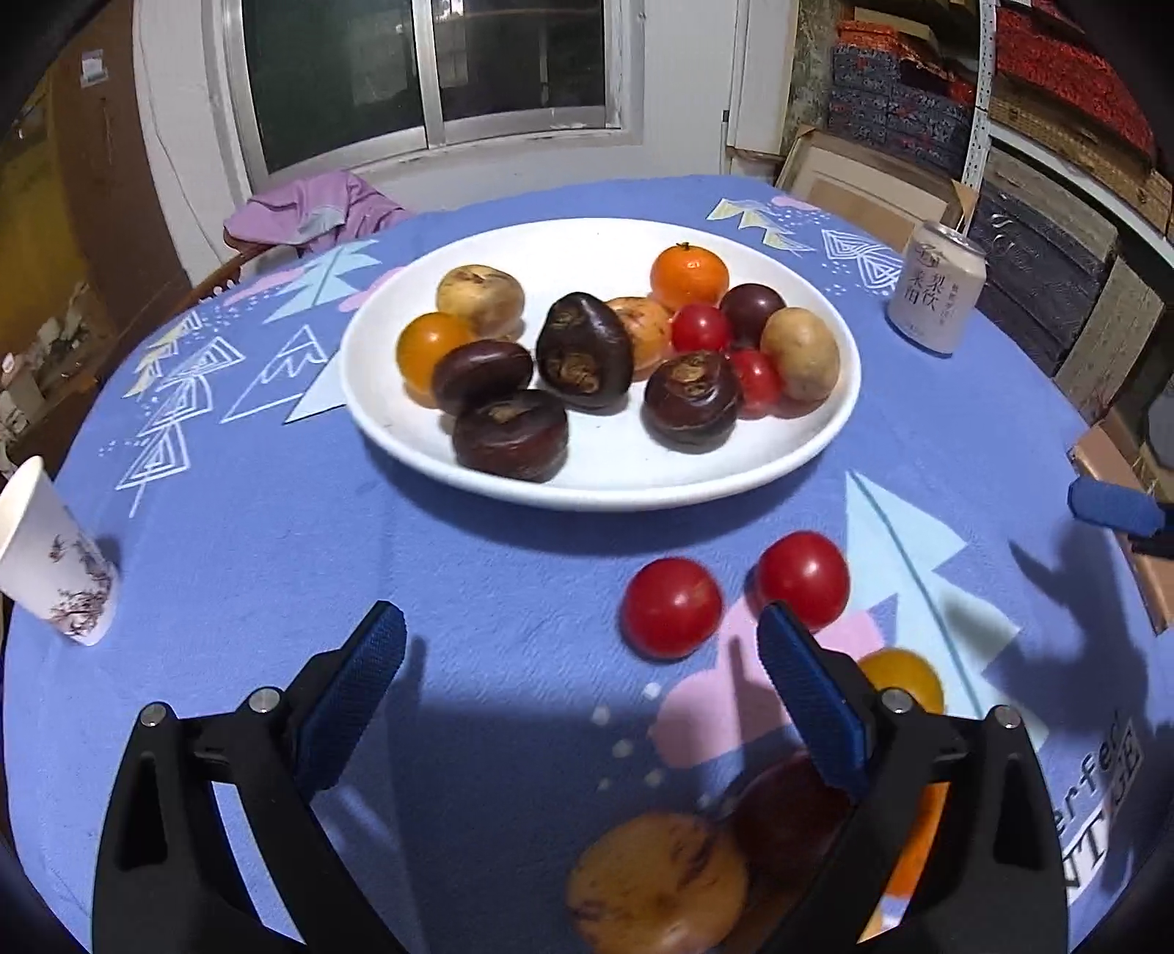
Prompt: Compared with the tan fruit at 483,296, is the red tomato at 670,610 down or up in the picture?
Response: down

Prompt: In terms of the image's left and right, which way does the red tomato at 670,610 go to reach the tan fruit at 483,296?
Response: left

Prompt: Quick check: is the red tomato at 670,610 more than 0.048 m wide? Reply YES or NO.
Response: NO

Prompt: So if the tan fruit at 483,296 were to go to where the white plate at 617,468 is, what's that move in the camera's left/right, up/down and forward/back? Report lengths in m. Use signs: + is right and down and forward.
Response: 0.061, 0.085, -0.031

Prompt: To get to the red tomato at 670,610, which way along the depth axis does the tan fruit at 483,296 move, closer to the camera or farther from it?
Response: closer

